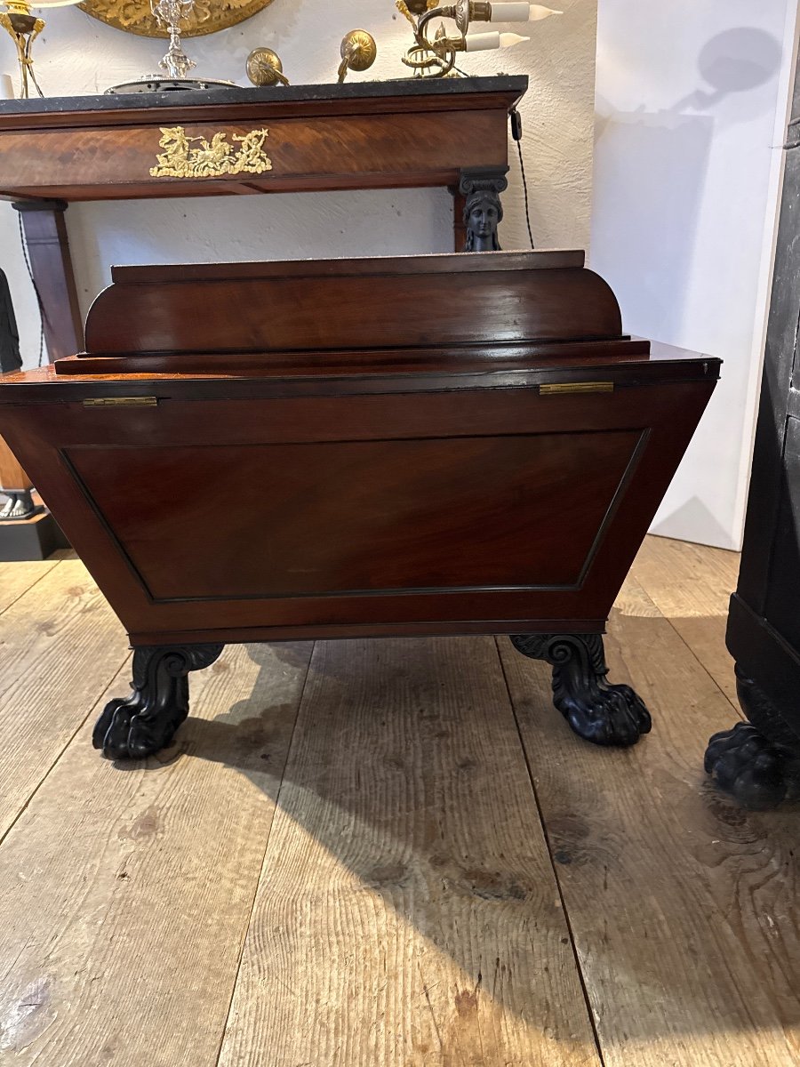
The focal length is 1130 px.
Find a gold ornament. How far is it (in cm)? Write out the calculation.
Pixel: (209, 155)
Edge pixels: (156, 156), (266, 154)
Apparent span = √((266 - 156)² + (156 - 154)²) = 110 px
Physical span ≈ 14.9 cm
Distance from the camera = focal length × physical span / apparent span = 1130 × 14.9 / 110 = 153.1 cm
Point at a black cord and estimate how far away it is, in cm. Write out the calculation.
Pixel: (34, 289)
Edge pixels: (20, 212), (41, 365)
Apparent span = √((41 - 20)² + (365 - 212)²) = 154 px
Physical span ≈ 26.1 cm
Distance from the camera = focal length × physical span / apparent span = 1130 × 26.1 / 154 = 191.5 cm
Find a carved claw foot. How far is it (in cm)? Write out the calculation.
Pixel: (588, 688)
Edge pixels: (538, 634), (636, 742)
Apparent span = √((636 - 538)² + (742 - 634)²) = 146 px
Physical span ≈ 16.3 cm
Distance from the camera = focal length × physical span / apparent span = 1130 × 16.3 / 146 = 126.2 cm
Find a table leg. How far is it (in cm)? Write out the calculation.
Pixel: (53, 273)
Edge pixels: (38, 201), (68, 354)
Apparent span = √((68 - 38)² + (354 - 201)²) = 156 px
Physical span ≈ 26.0 cm
Distance from the camera = focal length × physical span / apparent span = 1130 × 26.0 / 156 = 188.3 cm
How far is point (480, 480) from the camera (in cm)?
114.7
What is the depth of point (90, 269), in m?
1.950
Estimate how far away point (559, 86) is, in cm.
182.9
